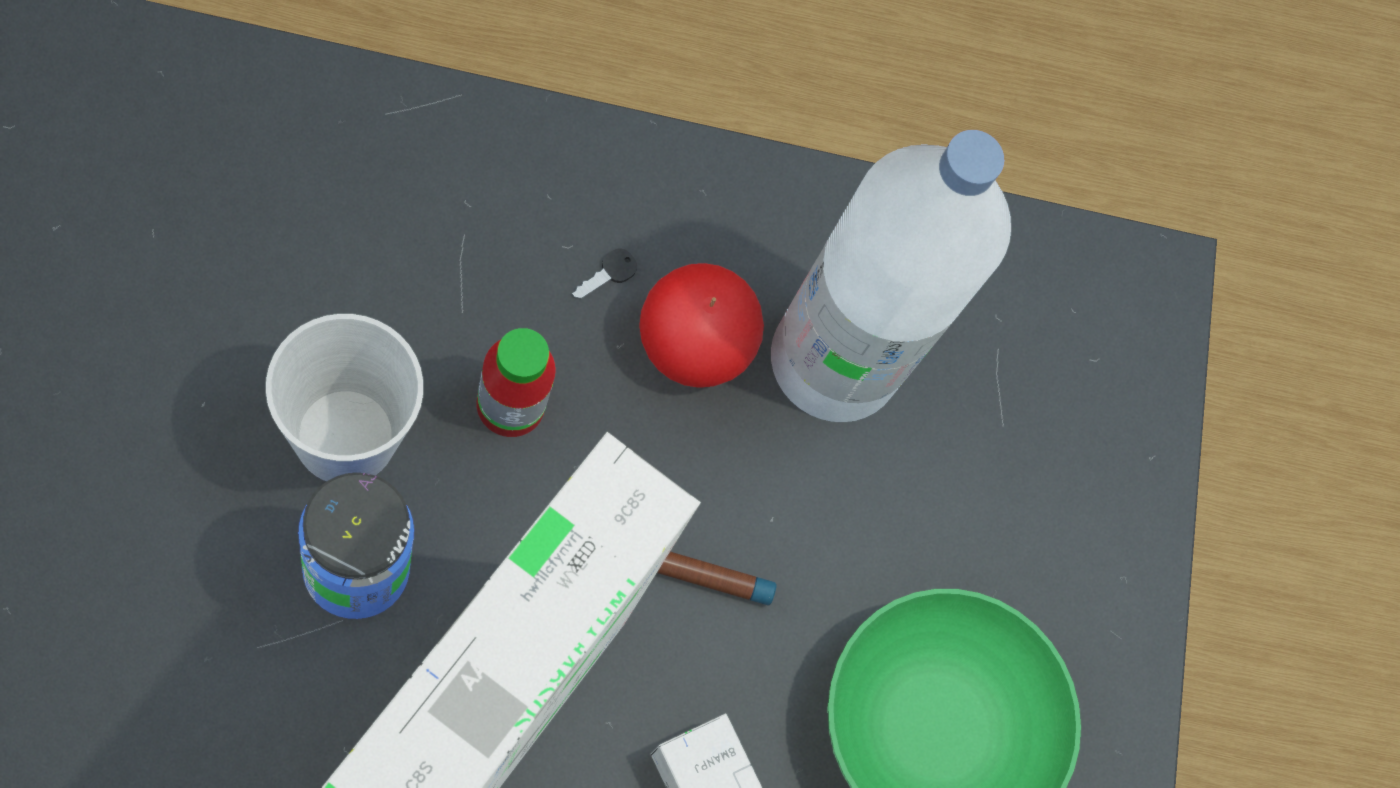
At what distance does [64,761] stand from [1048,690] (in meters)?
0.588

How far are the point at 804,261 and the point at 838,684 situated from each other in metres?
0.291

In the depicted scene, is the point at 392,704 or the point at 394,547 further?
the point at 394,547

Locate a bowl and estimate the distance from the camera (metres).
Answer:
[952,698], 1.235 metres

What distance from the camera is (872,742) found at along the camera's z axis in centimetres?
121.7

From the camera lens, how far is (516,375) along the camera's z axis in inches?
45.47

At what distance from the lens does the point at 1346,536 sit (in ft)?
7.067

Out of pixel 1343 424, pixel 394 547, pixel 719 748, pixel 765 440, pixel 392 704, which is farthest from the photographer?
pixel 1343 424

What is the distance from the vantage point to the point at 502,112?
4.315ft

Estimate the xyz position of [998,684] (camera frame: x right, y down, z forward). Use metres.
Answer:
(0.187, 0.182, 1.239)

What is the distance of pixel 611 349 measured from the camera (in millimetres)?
1275

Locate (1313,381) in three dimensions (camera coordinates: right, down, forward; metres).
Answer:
(0.685, -0.014, 2.208)

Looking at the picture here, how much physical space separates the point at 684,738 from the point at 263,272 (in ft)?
1.302

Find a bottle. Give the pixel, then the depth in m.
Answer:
(893, 276), 1.066 m

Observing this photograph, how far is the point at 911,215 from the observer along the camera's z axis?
1.043m

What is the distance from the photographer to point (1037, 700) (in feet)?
4.028

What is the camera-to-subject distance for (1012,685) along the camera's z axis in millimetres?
1236

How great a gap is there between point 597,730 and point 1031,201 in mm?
473

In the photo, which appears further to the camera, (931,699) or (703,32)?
(703,32)
